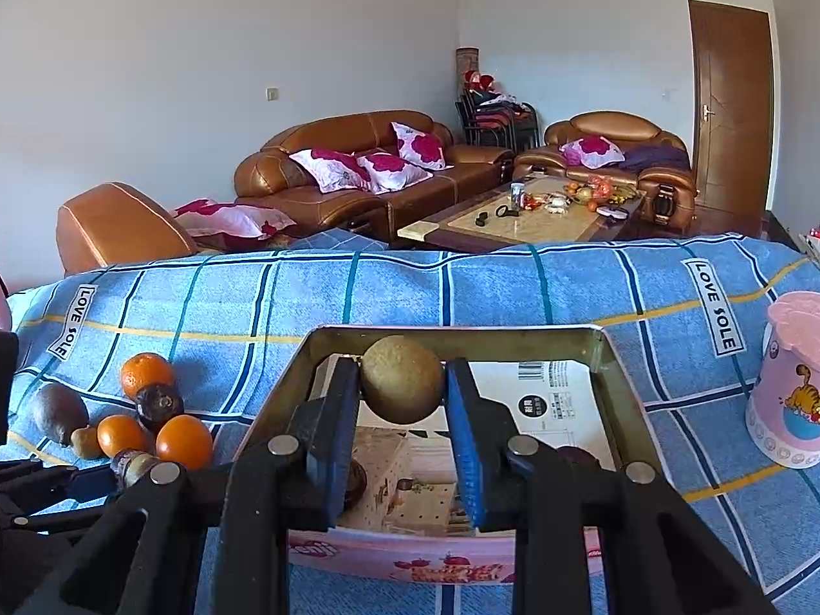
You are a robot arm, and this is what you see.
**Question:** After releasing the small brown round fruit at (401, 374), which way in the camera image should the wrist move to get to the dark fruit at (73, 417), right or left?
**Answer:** left

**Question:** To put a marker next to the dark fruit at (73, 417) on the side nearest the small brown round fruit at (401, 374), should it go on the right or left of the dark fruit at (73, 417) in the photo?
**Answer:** right

